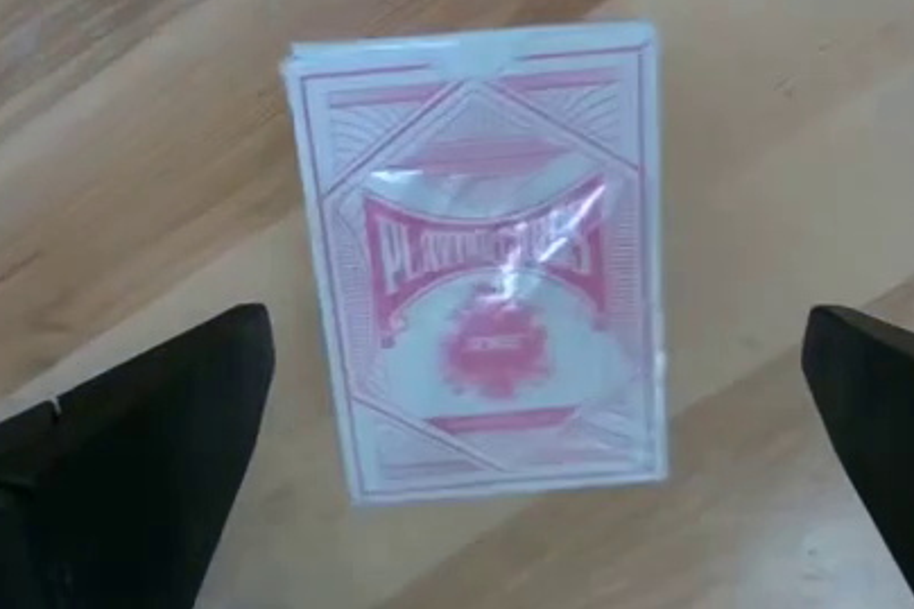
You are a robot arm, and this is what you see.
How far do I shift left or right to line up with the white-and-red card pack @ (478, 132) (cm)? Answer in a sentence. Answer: Seen from the wrist camera, the white-and-red card pack @ (478, 132) is offset from the fingertips by 1.1cm to the left.
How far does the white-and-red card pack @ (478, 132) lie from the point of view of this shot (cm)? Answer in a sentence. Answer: The white-and-red card pack @ (478, 132) sits 13.1cm from the camera.
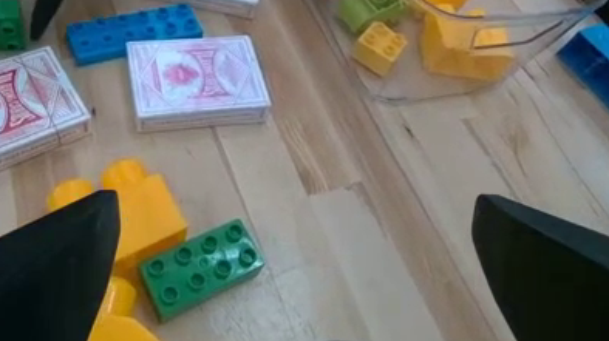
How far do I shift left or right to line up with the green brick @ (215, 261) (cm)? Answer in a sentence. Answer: Seen from the wrist camera, the green brick @ (215, 261) is offset from the fingertips by 3.2cm to the left.
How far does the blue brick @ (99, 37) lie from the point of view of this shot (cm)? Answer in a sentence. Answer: The blue brick @ (99, 37) sits 36.3cm from the camera.
